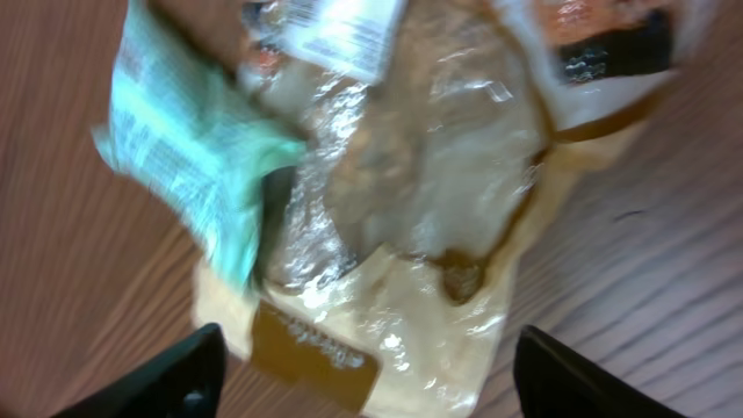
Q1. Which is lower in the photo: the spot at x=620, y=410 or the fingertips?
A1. the spot at x=620, y=410

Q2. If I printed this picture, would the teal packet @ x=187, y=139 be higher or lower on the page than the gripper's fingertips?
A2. higher

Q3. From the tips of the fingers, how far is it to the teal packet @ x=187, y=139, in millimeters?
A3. 127

